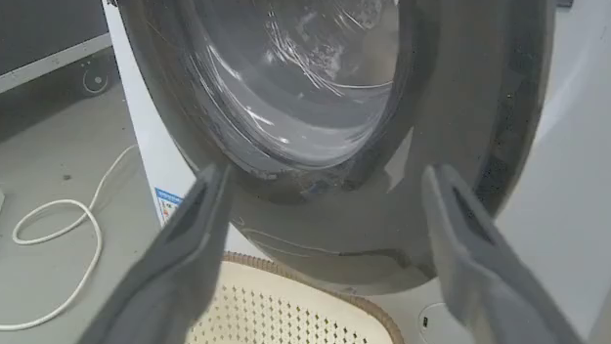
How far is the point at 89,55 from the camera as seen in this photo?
135.2cm

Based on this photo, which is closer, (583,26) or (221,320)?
(583,26)

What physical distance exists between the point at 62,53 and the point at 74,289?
72.2 centimetres

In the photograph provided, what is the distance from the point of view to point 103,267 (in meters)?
0.819

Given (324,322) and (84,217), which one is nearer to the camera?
(324,322)

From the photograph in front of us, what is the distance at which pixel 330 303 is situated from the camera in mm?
559

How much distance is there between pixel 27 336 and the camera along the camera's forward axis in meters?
0.712

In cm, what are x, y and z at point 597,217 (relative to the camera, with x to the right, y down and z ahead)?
(24.7, 3.8, 39.9)

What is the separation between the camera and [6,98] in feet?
4.738

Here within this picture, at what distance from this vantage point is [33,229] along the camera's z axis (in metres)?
0.919

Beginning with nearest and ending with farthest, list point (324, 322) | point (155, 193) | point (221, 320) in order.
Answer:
point (324, 322) < point (221, 320) < point (155, 193)

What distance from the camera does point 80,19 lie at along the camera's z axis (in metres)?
1.254

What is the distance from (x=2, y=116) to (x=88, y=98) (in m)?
0.233

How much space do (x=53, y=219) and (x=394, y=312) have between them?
698 millimetres

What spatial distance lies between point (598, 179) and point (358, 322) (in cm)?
29.4

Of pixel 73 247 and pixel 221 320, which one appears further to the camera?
pixel 73 247

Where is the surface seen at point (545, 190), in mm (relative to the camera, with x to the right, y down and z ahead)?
(208, 16, 411)

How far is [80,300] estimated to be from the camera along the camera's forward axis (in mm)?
764

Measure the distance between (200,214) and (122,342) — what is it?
0.102 ft

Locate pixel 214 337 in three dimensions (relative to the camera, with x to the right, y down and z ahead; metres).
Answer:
(-0.124, 0.223, 0.658)

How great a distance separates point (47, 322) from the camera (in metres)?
0.732

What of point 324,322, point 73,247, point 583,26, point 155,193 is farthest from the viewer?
point 73,247

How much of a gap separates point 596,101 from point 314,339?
418 millimetres
